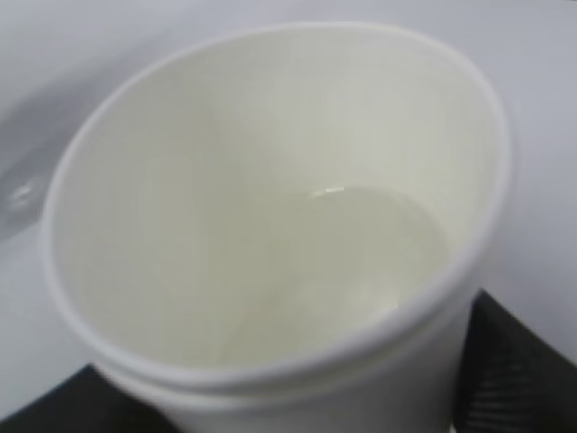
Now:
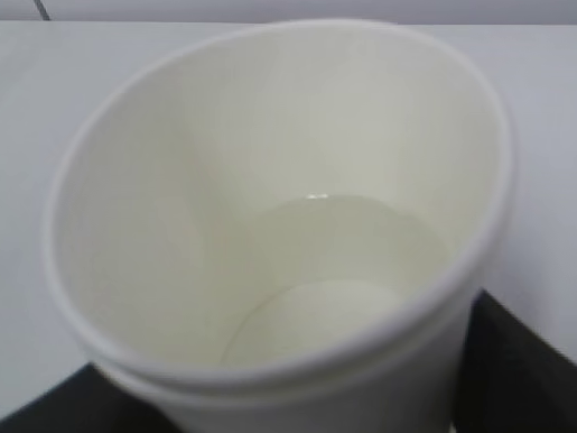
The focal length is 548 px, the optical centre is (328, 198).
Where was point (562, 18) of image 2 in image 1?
out of view
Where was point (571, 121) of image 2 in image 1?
out of view
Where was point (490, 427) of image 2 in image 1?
on the gripper
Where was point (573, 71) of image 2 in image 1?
out of view
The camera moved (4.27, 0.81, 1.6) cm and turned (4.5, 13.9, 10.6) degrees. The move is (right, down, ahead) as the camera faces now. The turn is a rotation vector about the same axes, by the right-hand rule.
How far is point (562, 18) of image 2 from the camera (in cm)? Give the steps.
Same point in image 1: out of view, so can't triangulate
Depth by eye: about 27.7 cm
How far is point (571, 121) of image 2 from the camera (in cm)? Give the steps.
Same point in image 1: out of view, so can't triangulate
Depth by eye: about 21.1 cm
